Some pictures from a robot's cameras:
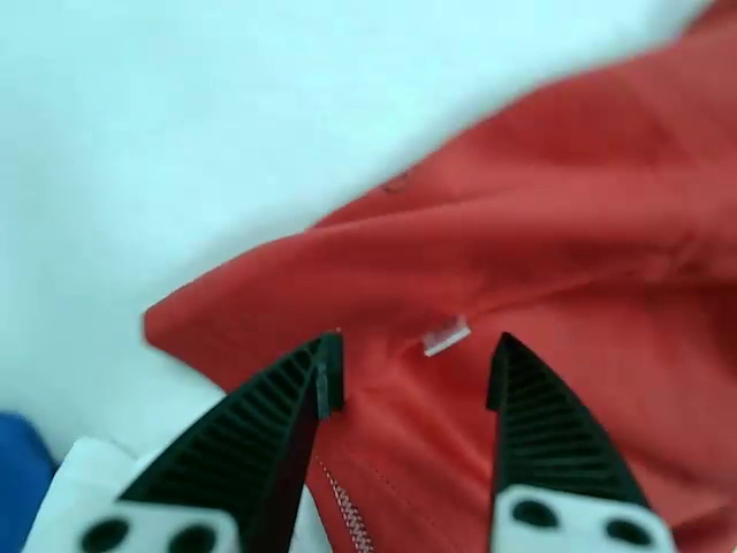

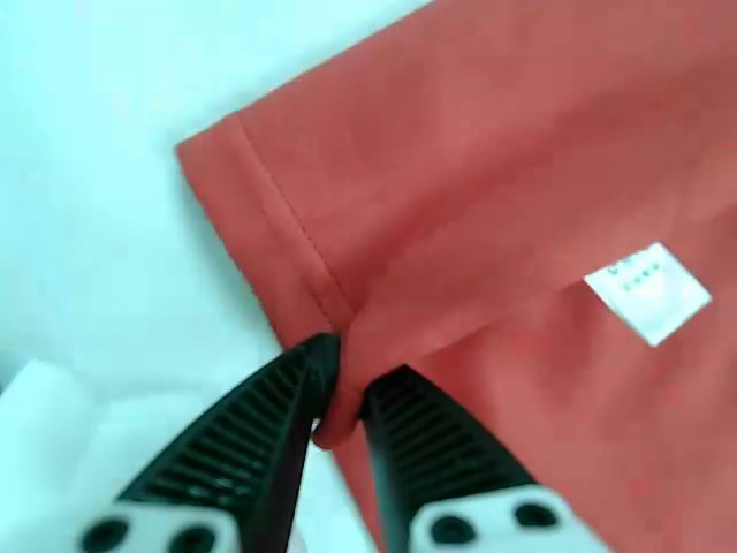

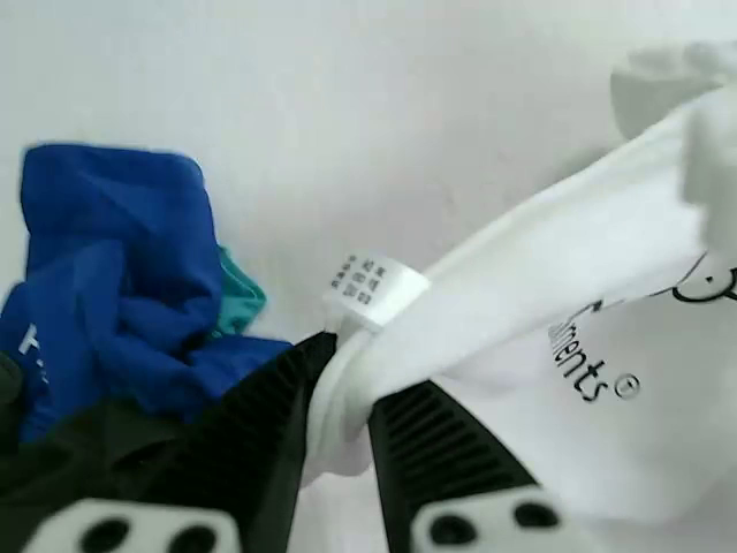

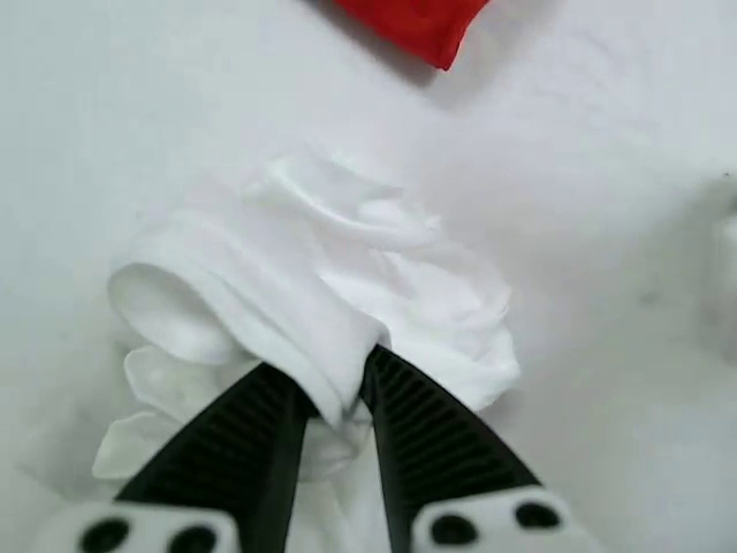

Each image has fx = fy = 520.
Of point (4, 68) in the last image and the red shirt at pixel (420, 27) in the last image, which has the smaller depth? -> the red shirt at pixel (420, 27) in the last image
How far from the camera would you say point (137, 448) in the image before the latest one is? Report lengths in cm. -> 23.4 cm
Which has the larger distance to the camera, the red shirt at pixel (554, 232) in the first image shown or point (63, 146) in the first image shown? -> point (63, 146) in the first image shown
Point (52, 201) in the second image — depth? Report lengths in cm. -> 15.1 cm
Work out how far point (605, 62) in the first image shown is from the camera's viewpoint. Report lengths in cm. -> 16.3 cm
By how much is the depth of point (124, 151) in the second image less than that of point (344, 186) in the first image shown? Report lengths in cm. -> 3.2 cm
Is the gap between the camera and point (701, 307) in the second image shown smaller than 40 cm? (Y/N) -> Y
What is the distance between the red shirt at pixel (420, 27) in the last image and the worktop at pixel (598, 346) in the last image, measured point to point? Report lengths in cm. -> 13.3 cm
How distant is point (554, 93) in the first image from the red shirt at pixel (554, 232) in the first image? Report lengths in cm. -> 4.3 cm
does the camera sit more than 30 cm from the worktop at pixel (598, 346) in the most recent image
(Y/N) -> N
